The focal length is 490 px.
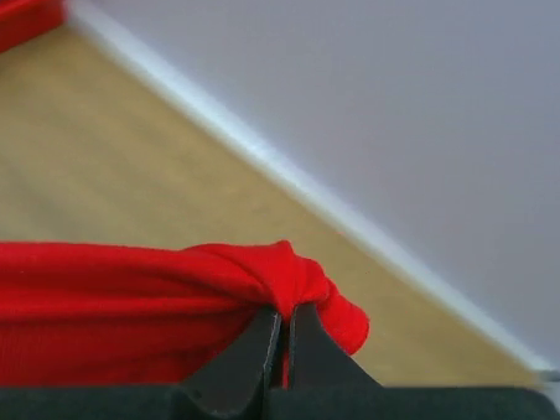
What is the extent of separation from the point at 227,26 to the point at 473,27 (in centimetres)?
30.8

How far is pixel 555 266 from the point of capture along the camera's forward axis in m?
0.56

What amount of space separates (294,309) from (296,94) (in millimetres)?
529

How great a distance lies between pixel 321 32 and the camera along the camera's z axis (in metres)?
0.55

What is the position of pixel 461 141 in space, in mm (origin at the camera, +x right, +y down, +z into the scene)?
(200, -75, 527)

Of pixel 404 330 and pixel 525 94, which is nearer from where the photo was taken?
pixel 525 94

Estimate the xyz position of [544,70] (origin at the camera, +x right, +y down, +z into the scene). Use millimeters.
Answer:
(238, -126, 428)

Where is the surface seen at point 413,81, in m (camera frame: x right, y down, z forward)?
(0.142, -0.137, 0.516)

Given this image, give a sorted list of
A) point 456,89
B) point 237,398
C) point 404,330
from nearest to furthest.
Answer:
point 237,398 < point 456,89 < point 404,330

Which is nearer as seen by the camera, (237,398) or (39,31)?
(237,398)

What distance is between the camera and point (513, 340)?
66.6 cm

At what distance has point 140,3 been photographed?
2.257 ft

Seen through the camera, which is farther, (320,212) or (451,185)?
(320,212)

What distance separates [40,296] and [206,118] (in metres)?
0.61

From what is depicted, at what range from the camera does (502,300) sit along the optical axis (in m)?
0.64

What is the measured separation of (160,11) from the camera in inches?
26.66

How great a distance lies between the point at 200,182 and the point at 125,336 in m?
0.54

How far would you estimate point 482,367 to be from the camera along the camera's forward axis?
629 millimetres

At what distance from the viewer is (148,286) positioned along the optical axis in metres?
0.13

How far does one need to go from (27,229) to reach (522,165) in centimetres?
55.0

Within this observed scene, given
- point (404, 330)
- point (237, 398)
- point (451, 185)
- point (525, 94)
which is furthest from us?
point (404, 330)

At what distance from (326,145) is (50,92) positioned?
0.37 metres

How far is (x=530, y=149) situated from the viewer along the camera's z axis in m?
0.48
